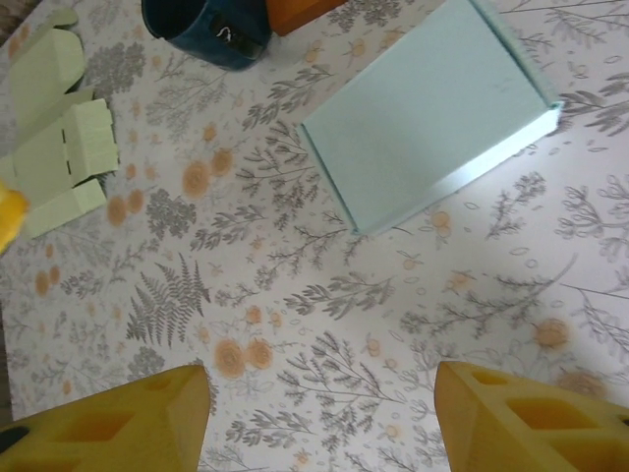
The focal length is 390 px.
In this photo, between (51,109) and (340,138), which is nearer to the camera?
(340,138)

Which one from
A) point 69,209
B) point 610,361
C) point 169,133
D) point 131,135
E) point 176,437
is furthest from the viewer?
point 69,209

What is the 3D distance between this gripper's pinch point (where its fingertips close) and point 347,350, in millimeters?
245

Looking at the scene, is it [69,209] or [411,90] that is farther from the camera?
[69,209]

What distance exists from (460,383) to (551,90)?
21.3 cm

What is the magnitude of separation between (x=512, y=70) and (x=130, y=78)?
44.9 cm

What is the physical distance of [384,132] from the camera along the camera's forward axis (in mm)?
271

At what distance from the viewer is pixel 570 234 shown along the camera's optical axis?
25.0cm

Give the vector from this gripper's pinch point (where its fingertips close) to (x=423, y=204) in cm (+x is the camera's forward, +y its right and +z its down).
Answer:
(18.9, 7.7, -5.9)

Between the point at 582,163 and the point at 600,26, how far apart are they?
0.289 feet

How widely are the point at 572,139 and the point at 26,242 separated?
740 mm

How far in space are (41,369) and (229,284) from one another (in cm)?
41.3

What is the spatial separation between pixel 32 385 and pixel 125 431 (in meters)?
0.71

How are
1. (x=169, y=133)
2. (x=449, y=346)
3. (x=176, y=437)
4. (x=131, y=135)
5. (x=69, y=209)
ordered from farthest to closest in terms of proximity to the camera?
(x=69, y=209)
(x=131, y=135)
(x=169, y=133)
(x=449, y=346)
(x=176, y=437)

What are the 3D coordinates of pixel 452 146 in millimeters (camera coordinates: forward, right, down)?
(248, 88, -58)

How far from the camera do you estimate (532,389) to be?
0.07 meters

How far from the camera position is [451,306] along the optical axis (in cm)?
28.7

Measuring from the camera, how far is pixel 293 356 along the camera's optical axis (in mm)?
356

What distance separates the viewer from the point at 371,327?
31.9 centimetres

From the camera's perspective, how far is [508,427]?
62 millimetres

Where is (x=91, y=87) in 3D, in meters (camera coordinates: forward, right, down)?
(0.526, -0.313, -0.206)

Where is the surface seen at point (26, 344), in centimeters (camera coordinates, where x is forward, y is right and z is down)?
(61.0, -46.8, 17.5)

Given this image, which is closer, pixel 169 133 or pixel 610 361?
pixel 610 361

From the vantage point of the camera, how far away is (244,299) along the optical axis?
386mm

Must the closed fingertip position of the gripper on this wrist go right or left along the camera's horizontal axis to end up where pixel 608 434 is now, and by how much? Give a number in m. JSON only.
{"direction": "right", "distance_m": 0.044}

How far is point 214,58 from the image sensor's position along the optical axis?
1.171ft

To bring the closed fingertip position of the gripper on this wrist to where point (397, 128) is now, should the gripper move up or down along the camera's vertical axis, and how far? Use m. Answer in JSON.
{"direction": "up", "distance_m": 0.110}
